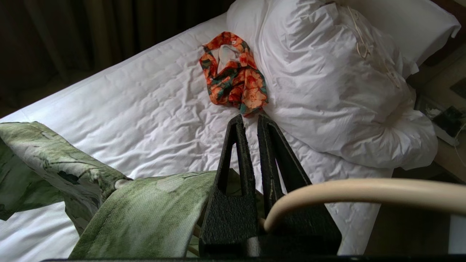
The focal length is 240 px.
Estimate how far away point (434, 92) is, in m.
1.45
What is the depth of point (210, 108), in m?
0.96
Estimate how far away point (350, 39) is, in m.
0.84
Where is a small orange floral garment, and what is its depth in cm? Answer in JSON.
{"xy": [237, 89], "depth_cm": 93.2}
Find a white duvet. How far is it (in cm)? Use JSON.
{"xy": [138, 115], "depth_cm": 84.7}
